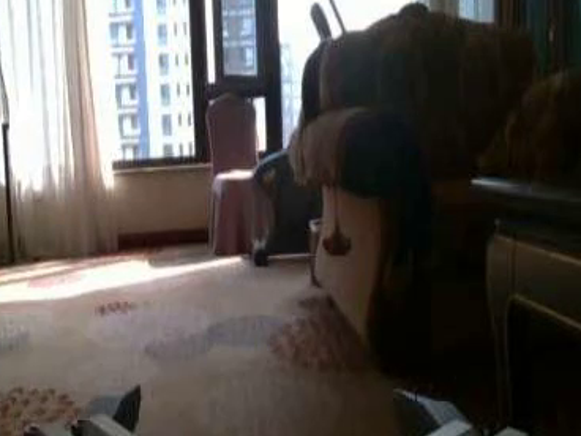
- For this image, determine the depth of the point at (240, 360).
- Approximately 183 cm
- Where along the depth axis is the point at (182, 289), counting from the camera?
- Approximately 276 cm
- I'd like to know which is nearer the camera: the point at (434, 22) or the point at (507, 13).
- The point at (434, 22)
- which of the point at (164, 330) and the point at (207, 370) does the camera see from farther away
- The point at (164, 330)
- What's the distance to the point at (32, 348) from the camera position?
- Approximately 200 cm
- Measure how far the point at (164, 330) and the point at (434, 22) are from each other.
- Approximately 150 cm
